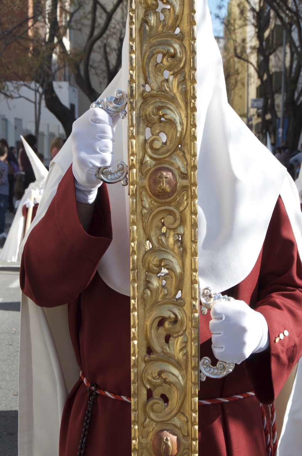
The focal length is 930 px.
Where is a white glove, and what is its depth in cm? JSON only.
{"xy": [92, 151], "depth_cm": 185.0}
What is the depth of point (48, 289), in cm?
198.5
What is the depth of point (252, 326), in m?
1.845
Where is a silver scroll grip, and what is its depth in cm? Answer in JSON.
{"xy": [112, 110], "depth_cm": 179.5}
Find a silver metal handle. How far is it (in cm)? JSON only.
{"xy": [206, 361], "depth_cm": 172.5}
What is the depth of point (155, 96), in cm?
163.6
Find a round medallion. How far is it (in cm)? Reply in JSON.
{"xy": [162, 182], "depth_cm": 163.0}
